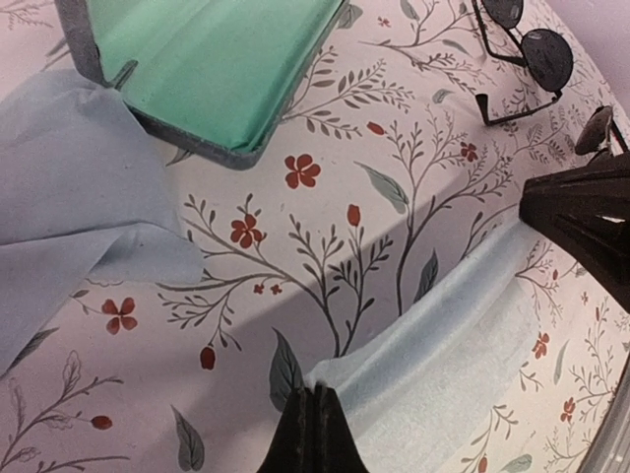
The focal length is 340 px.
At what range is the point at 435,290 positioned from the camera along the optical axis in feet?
0.450

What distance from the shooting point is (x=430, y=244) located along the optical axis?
15.2 centimetres

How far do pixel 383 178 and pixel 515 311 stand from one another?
104 millimetres

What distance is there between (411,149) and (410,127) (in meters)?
0.014

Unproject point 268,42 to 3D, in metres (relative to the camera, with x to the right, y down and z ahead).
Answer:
(-0.023, -0.098, 0.154)

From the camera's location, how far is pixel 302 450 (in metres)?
0.063

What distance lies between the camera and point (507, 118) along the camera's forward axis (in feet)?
0.633

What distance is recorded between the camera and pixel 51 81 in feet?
0.379

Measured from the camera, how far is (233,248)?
12.5 centimetres

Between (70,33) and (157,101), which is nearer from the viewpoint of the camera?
(70,33)

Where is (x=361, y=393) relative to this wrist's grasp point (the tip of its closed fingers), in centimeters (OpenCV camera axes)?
(1.8, 0.9, 2.2)

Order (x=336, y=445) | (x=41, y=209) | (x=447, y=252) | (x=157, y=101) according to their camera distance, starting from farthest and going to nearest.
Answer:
(x=447, y=252) → (x=157, y=101) → (x=41, y=209) → (x=336, y=445)

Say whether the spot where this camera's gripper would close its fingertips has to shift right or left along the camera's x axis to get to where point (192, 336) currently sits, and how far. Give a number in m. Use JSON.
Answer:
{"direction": "left", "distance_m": 0.043}

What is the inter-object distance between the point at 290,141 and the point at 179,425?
124 millimetres

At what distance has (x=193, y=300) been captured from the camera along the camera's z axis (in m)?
0.115

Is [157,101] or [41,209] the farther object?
[157,101]

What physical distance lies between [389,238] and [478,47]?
19.5cm

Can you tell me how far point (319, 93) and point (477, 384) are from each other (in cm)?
16.4

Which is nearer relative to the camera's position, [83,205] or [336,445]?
[336,445]

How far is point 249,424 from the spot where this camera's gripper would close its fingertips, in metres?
0.034

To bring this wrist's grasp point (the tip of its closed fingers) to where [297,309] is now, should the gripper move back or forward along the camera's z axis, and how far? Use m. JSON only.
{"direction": "forward", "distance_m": 0.032}

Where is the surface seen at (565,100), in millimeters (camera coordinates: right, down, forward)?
(255, -132, 253)

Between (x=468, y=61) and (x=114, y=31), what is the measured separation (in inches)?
8.83

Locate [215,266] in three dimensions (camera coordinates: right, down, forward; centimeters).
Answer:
(-3.6, 1.3, 12.1)

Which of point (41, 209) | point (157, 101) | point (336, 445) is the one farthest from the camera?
point (157, 101)

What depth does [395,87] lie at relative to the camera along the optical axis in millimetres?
173

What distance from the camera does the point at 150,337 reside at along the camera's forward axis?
4.21 inches
